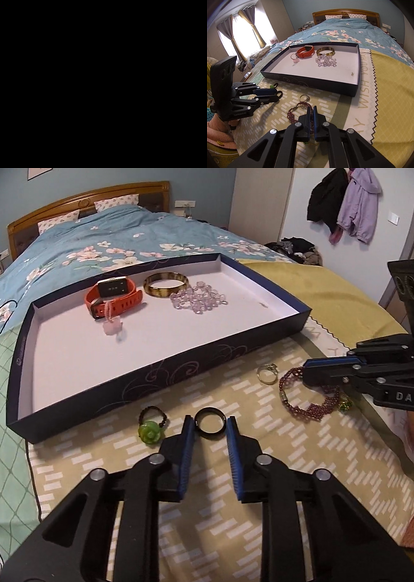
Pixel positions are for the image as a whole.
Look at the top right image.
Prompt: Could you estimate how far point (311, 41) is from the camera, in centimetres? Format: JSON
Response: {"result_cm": 50.6}

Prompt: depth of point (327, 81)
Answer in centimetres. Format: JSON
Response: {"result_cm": 12.8}

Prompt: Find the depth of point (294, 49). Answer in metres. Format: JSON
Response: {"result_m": 0.327}

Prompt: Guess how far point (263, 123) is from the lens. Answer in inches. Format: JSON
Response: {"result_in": 5.5}

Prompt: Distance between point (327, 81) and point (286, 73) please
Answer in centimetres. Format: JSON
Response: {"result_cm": 14.8}

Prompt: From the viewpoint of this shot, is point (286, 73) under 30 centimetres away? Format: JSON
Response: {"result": true}

